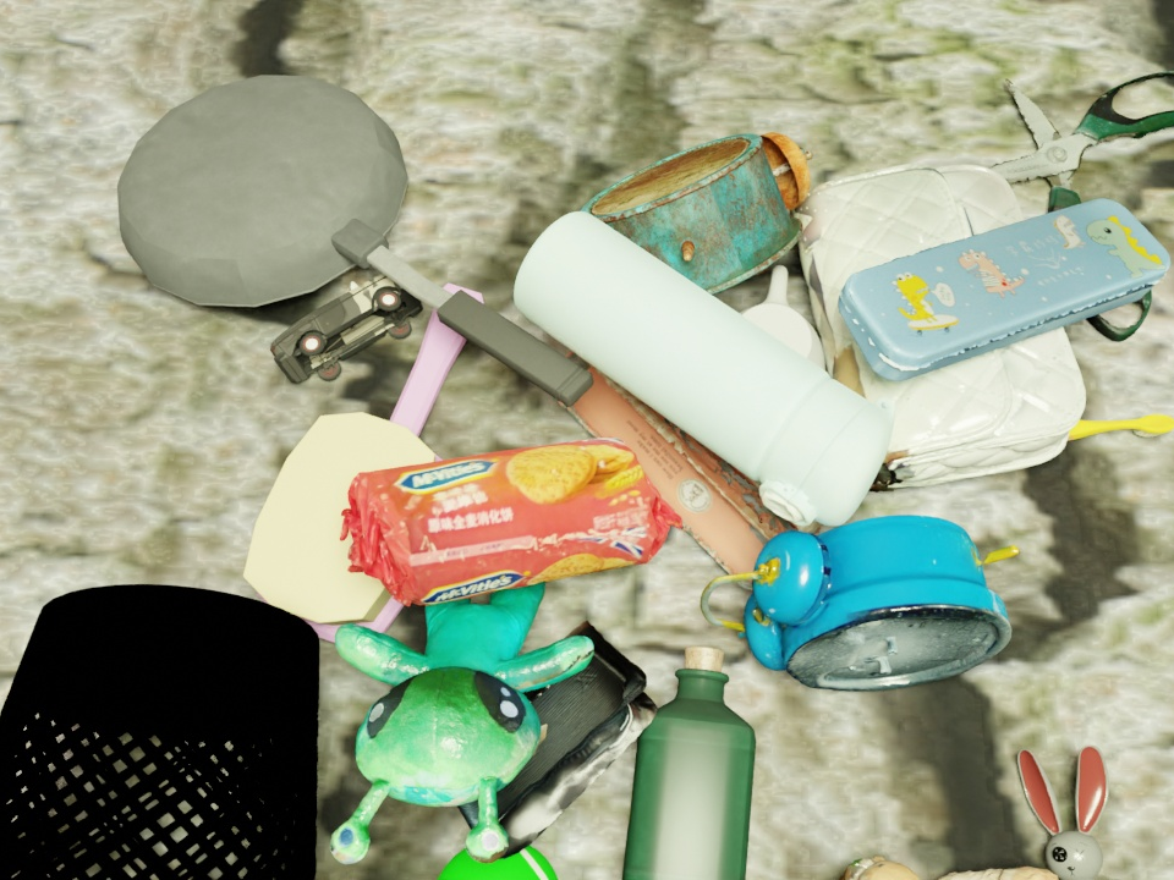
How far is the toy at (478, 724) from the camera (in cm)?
56.8
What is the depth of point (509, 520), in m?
0.556
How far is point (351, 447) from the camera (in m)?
0.631
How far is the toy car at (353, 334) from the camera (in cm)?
67.8
